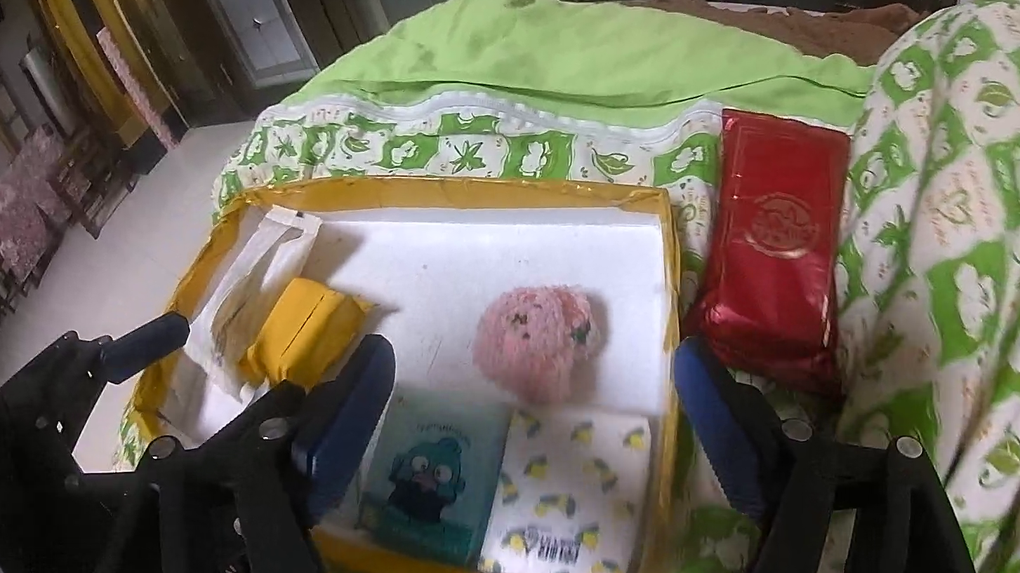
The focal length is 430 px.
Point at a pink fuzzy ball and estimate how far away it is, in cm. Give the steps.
Position in the image: (533, 344)
Endpoints: (489, 305), (582, 365)
Span in the image = √((582 - 489)² + (365 - 305)²) = 111 px
Real span ≈ 4.8 cm
Depth = focal length × real span / span in the image = 430 × 4.8 / 111 = 18.6 cm
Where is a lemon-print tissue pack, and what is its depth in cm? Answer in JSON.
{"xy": [568, 491], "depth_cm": 13.7}
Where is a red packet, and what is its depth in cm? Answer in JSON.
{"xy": [772, 252], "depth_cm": 17.6}
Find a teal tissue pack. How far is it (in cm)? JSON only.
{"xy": [435, 484], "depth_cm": 15.0}
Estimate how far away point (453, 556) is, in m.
0.129
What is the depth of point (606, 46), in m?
0.306
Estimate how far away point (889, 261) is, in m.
0.149
